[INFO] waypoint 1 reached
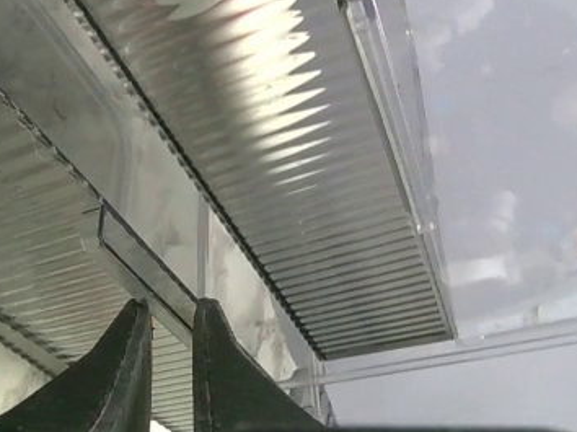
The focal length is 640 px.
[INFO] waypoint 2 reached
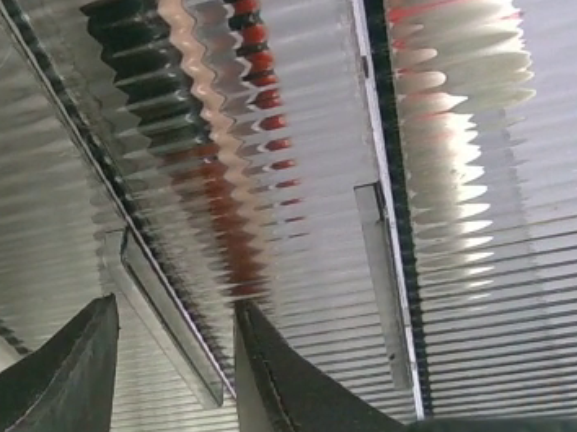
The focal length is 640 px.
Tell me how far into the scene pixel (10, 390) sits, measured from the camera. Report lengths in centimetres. 8.5 centimeters
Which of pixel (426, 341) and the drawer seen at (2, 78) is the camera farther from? pixel (426, 341)
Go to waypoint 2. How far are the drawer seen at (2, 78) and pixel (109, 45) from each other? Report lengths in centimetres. 2.2 centimeters
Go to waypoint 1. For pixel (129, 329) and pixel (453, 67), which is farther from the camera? pixel (453, 67)
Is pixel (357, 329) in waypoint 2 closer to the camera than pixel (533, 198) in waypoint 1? yes
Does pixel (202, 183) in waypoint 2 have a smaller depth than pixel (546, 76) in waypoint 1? yes
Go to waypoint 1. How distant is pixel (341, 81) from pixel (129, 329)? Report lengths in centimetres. 7.4 centimeters
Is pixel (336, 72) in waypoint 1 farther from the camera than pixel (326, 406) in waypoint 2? yes
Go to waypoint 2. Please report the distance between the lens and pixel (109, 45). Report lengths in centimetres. 10.4 centimeters
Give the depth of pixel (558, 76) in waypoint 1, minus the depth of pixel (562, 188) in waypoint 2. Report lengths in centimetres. 36.7 centimeters
